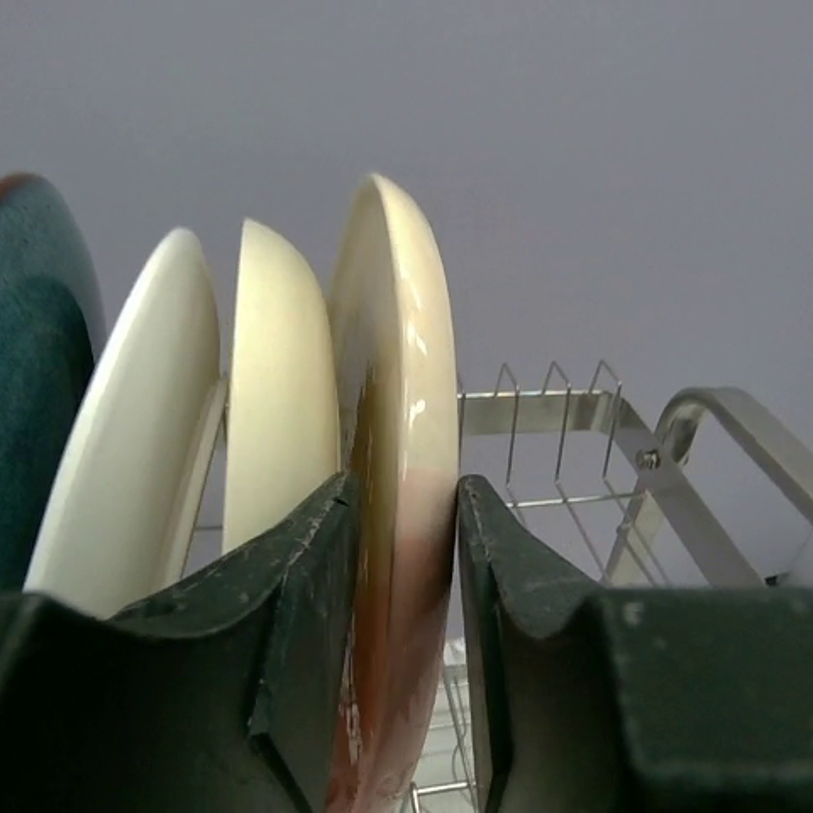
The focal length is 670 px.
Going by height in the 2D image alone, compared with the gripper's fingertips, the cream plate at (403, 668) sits lower.
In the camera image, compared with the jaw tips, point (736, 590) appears lower.
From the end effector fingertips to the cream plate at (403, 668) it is 4 cm.
